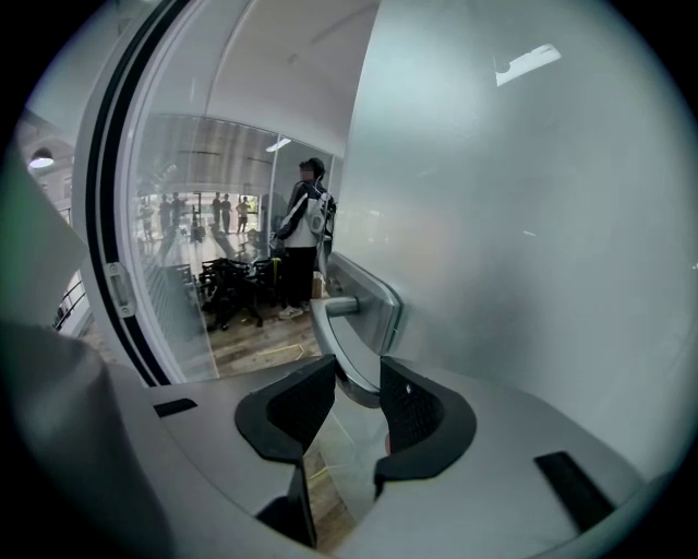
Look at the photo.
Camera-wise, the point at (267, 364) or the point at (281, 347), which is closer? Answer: the point at (267, 364)
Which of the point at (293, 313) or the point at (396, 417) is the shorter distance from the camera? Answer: the point at (396, 417)
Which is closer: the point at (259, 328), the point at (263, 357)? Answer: the point at (263, 357)
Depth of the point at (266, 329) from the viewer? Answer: 137 cm
